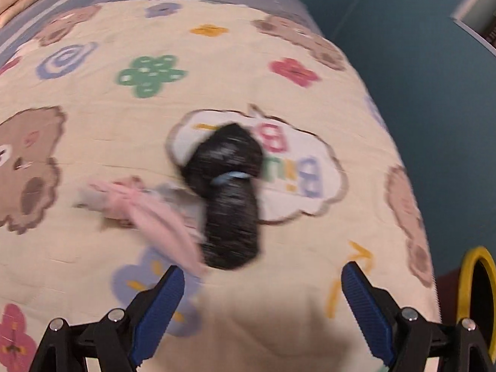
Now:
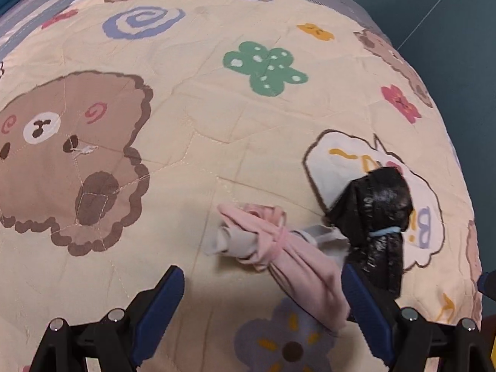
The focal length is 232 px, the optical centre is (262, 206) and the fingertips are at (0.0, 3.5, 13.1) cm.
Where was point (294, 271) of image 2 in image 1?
[142, 220]
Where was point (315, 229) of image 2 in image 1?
[163, 187]
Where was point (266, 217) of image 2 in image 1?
[126, 184]
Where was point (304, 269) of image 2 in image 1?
[149, 217]
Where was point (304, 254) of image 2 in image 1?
[148, 206]
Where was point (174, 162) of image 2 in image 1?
[76, 161]
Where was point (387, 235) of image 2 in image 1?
[228, 181]
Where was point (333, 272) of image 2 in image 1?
[173, 218]
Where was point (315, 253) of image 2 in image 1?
[158, 204]
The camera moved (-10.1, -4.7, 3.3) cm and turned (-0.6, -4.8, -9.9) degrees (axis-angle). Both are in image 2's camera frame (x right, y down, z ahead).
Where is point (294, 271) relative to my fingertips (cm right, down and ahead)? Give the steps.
Match in image 1: (142, 220)
Lens distortion: too large to triangulate
Estimated depth ≈ 14.0 cm
Right of the camera ≈ 2.0 cm
Down from the camera ≈ 4.1 cm
Offset = (right, down, depth) - fingertips = (2.0, 4.1, 14.0) - (0.0, 3.5, 13.1) = (2.0, 0.6, 0.9) cm
Between the fingers? maybe
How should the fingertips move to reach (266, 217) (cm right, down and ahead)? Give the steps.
Match in image 1: (126, 184)
Lens distortion: too large to triangulate
Estimated depth ≈ 14.9 cm
Right of the camera = (x - centre x) · depth / focal length = (266 - 262) · 14.9 / 232 = 0.3 cm
Down from the camera = (y - centre y) · depth / focal length = (217 - 206) · 14.9 / 232 = 0.7 cm
Offset = (right, down, depth) - fingertips = (0.3, 0.7, 14.9) - (0.0, 3.5, 13.1) = (0.3, -2.8, 1.8) cm
Between the fingers? no
